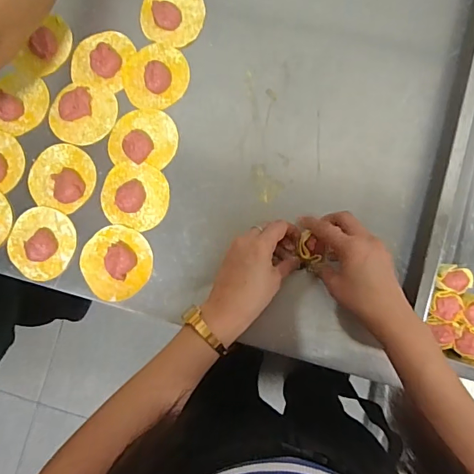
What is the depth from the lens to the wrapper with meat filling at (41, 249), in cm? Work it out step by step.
Edge pixels: (42, 206), (42, 283)
Actual span across the view ≈ 9.1 cm
Span in the image = 283 - 206 = 77 px
Focal length ≈ 430 px
Distance = focal length * actual span / span in the image = 430 * 9.1 / 77 = 50.8 cm
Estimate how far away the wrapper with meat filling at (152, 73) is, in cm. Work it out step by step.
Edge pixels: (122, 77), (190, 77)
Actual span across the view ≈ 8.4 cm
Span in the image = 190 - 122 = 68 px
Distance = focal length * actual span / span in the image = 430 * 8.4 / 68 = 53.1 cm
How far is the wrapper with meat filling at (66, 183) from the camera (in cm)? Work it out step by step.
Edge pixels: (63, 143), (63, 214)
Actual span across the view ≈ 8.5 cm
Span in the image = 214 - 143 = 71 px
Distance = focal length * actual span / span in the image = 430 * 8.5 / 71 = 51.5 cm
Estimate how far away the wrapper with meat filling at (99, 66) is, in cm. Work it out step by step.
Edge pixels: (73, 51), (125, 64)
Actual span across the view ≈ 6.7 cm
Span in the image = sqrt((125 - 73)^2 + (64 - 51)^2) = 54 px
Distance = focal length * actual span / span in the image = 430 * 6.7 / 54 = 53.4 cm
